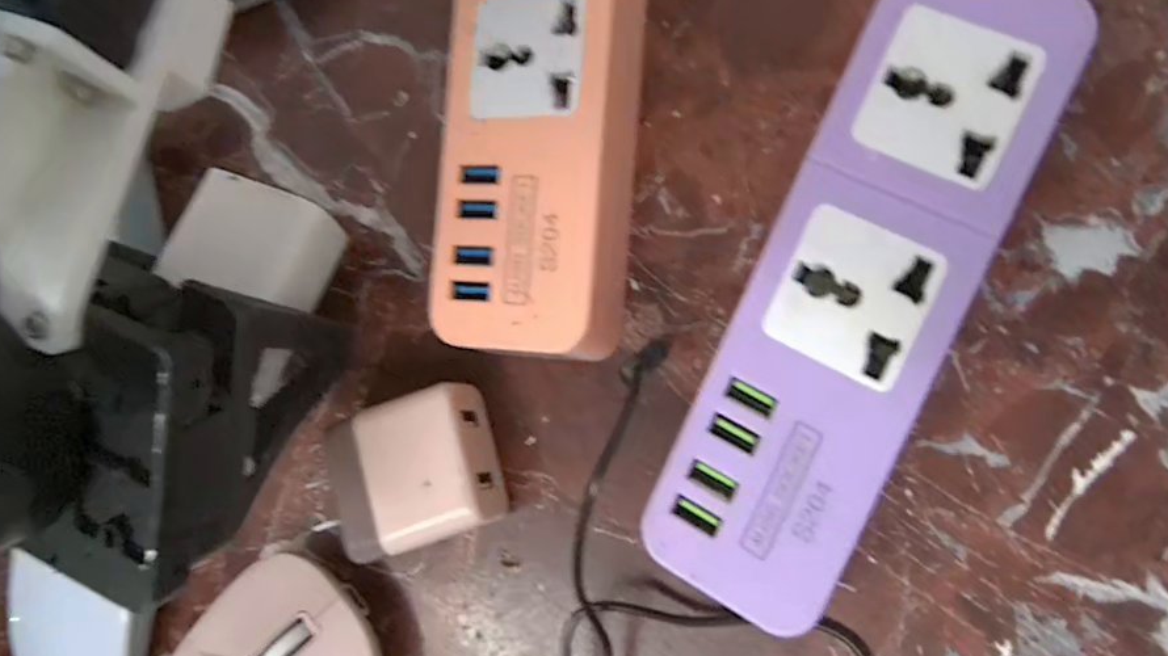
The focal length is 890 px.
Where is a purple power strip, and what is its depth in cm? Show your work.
Location: (915, 177)
Endpoints: (768, 239), (958, 329)
Apparent size = √((958 − 768)² + (329 − 239)²) = 210 px
Real size ≈ 4.9 cm
Distance from the camera = focal length × real size ÷ apparent size = 890 × 4.9 ÷ 210 = 20.8 cm
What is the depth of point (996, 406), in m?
0.23
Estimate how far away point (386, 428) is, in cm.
26.3
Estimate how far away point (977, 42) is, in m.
0.21
